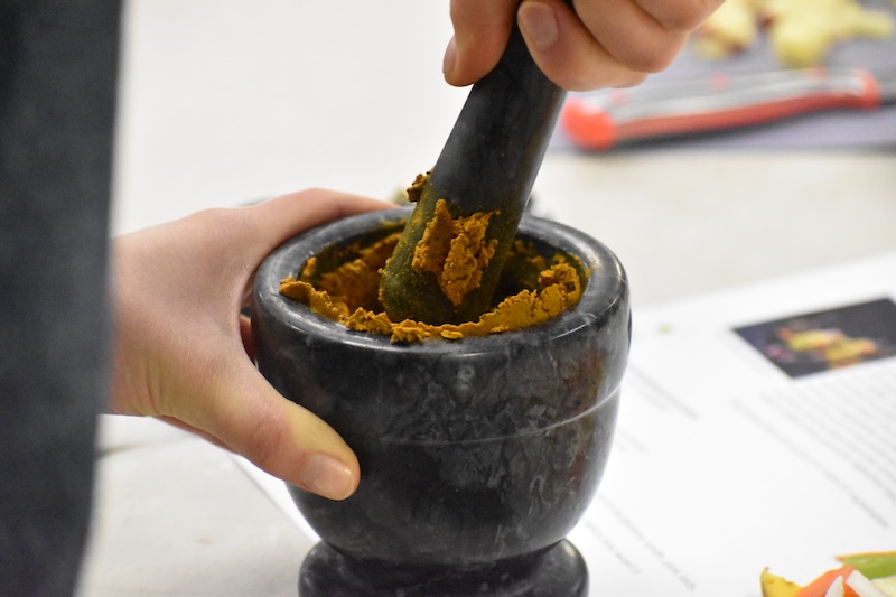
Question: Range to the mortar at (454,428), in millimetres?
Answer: I'd estimate 501 mm.

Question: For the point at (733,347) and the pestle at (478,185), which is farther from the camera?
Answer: The point at (733,347) sits farther back.

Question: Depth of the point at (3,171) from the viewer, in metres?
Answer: 0.371 m, roughly.

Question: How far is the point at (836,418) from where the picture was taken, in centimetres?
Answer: 67.1 cm or so.

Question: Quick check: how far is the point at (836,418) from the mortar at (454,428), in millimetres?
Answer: About 223 mm apart.

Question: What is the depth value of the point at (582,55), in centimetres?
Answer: Somewhere near 50.7 cm.

